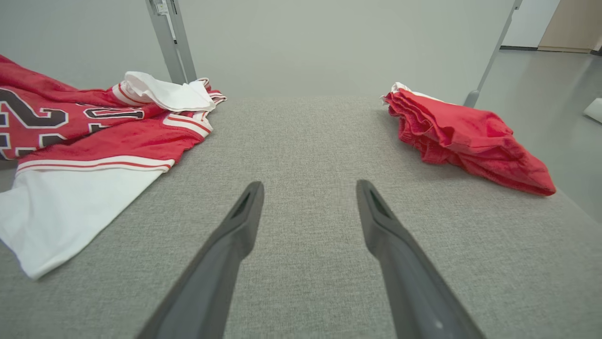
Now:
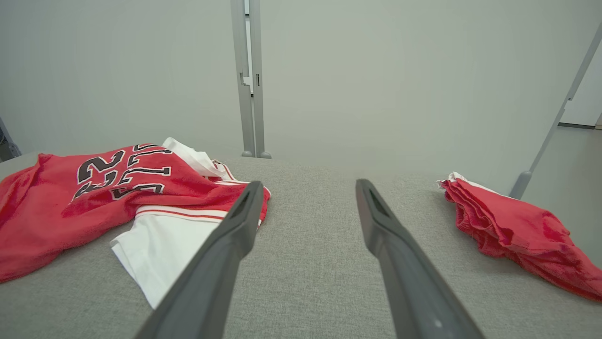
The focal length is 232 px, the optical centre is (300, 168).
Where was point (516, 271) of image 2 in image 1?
[459, 175]
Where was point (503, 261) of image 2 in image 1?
[446, 167]
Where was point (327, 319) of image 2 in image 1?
[249, 254]
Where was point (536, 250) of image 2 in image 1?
[478, 148]
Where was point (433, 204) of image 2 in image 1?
[377, 121]
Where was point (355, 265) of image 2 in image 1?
[286, 192]
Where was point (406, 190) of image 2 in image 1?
[349, 112]
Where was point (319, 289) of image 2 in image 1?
hidden
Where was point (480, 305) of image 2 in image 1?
[421, 212]
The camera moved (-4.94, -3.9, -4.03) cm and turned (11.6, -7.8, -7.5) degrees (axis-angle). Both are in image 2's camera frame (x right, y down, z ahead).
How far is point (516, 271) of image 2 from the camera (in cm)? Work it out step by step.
Same point in image 1: (459, 175)
Lens distortion: too large to triangulate
Depth ≈ 25.4 cm
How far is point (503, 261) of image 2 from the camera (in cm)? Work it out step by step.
Same point in image 1: (446, 167)
Lens distortion: too large to triangulate
Depth ≈ 26.6 cm
